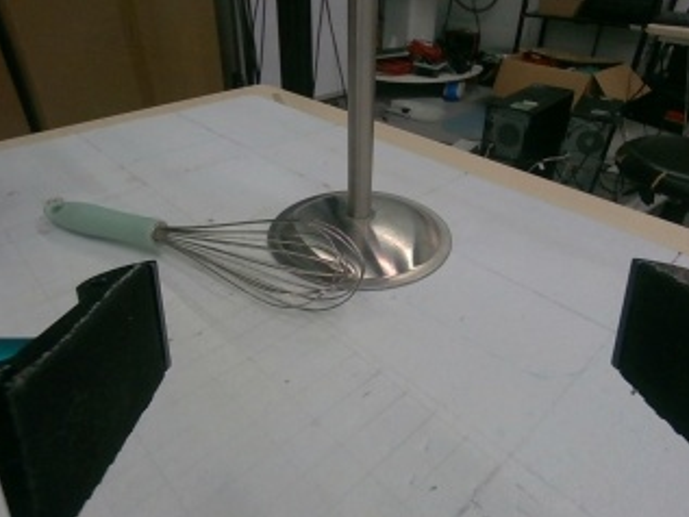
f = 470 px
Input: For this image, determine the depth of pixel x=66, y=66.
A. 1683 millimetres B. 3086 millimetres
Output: A.
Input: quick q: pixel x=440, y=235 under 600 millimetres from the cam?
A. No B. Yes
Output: B.
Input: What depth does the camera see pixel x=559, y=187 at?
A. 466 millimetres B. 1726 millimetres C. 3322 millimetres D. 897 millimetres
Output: A.
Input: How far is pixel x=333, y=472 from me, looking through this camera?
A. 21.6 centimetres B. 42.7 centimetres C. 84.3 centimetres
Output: A.
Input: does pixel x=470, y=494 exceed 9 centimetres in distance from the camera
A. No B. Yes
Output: B.
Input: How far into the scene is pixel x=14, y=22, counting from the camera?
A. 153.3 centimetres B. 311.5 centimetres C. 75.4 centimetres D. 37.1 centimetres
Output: A.
